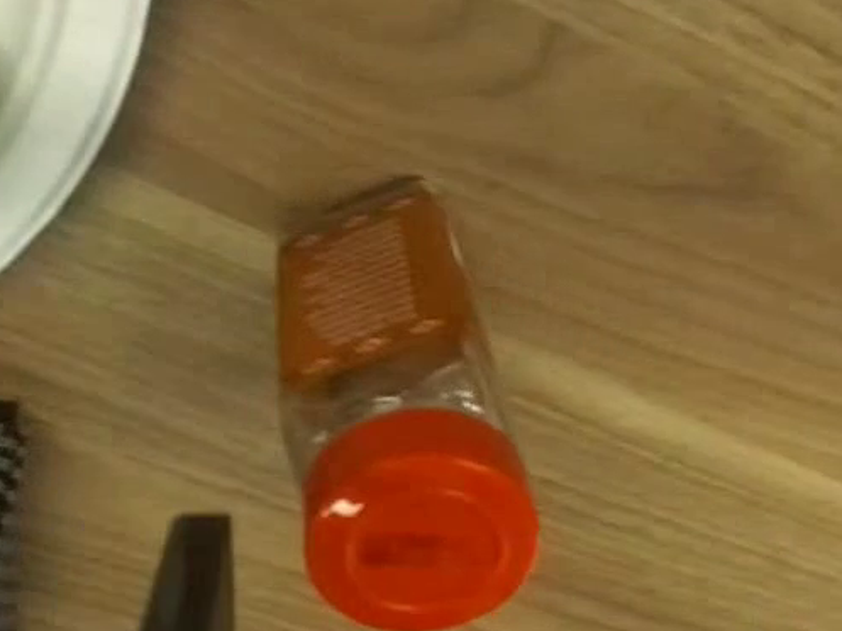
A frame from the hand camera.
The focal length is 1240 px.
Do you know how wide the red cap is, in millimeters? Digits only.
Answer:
41
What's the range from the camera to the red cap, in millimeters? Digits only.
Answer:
223
